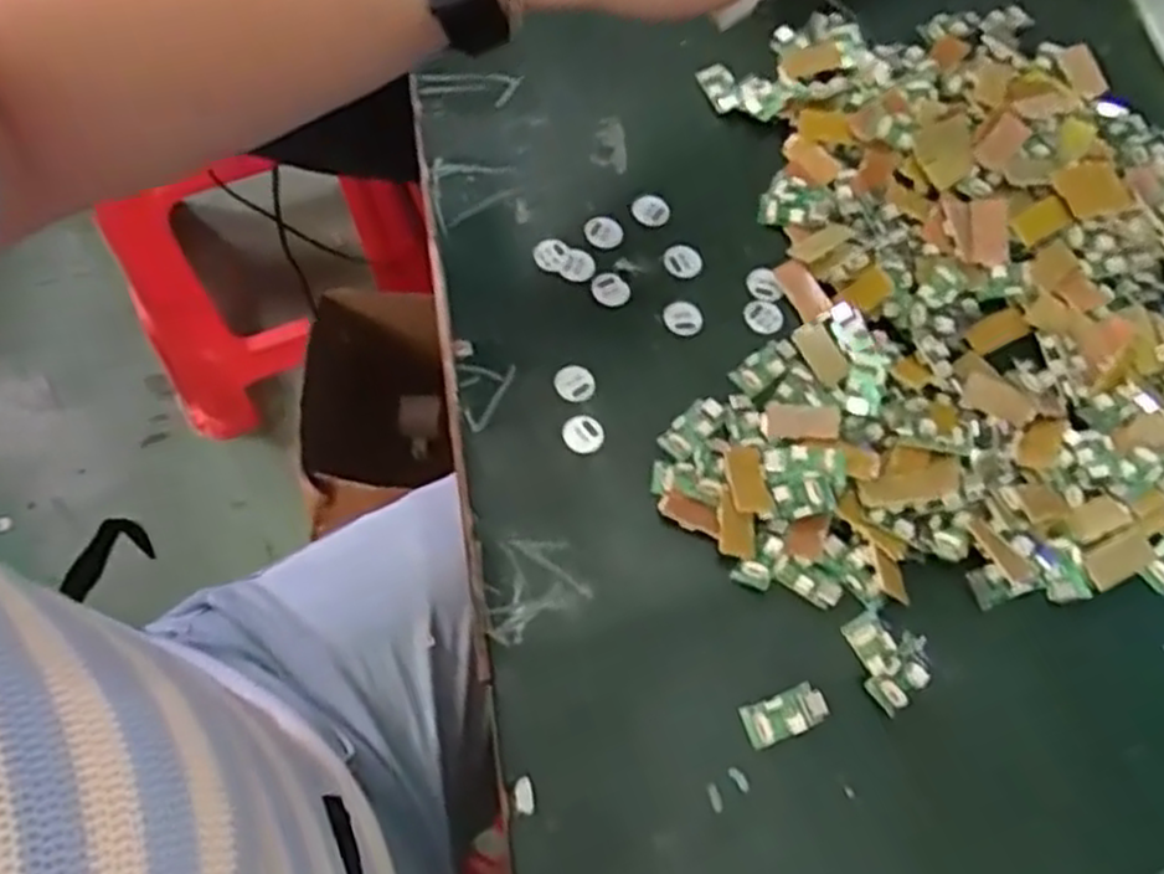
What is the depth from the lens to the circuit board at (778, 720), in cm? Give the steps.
Opposite edges: (745, 731), (825, 699)
True size across the view ≈ 3.3 cm
Size in pixels = √((825 - 745)² + (731 - 699)²) = 86 px
Focal length ≈ 920 px
Depth = focal length × true size / size in pixels = 920 × 3.3 / 86 = 35.3 cm
